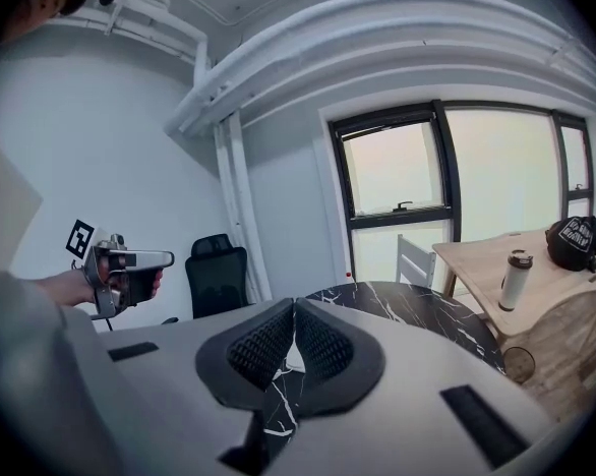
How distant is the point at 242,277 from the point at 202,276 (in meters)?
0.32

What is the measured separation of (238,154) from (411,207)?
4.804 ft

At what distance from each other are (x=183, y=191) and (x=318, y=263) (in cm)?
126.4

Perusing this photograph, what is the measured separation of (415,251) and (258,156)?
1298 millimetres

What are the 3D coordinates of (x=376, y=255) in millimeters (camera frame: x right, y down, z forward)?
(725, 170, 1329)

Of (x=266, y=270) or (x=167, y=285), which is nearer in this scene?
(x=167, y=285)

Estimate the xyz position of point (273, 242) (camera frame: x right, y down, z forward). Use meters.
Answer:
(-0.219, 0.041, 1.343)

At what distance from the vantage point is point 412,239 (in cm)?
116.1

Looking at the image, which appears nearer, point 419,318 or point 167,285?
point 419,318

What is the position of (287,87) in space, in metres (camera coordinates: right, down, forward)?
(-0.078, -1.095, 0.839)

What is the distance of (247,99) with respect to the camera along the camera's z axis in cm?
80.6

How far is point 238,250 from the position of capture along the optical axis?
1158 millimetres

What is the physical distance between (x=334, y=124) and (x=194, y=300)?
1.80 meters

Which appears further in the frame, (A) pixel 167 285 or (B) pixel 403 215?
(B) pixel 403 215

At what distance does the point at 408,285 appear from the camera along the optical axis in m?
0.61

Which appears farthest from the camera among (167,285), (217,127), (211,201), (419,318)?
(211,201)

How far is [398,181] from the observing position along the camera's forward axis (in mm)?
1102

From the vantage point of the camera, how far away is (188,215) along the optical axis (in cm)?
110.5

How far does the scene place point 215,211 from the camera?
131.6 centimetres

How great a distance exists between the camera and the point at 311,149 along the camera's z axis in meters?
0.99

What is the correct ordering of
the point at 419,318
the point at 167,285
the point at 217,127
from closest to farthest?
the point at 419,318
the point at 167,285
the point at 217,127

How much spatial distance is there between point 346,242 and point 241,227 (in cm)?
84.2

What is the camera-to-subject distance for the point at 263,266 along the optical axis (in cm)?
127.8
